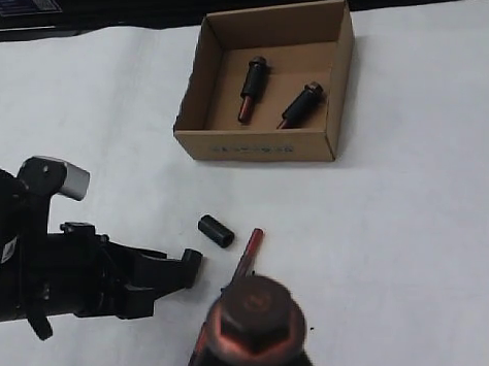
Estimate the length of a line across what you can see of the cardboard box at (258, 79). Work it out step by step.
Physical size ≈ 16.1 cm
Edges: (190, 79), (347, 79)
Apparent size = 347 − 190 = 157 px
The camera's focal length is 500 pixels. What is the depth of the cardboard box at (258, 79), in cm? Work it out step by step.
Distance from the camera = focal length × physical size / apparent size = 500 × 16.1 / 157 = 51.3 cm
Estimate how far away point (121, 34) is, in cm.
66.1
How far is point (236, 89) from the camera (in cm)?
56.4
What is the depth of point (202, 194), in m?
0.525
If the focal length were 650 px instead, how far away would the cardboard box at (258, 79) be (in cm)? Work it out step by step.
Distance from the camera = focal length × physical size / apparent size = 650 × 16.1 / 157 = 66.7 cm
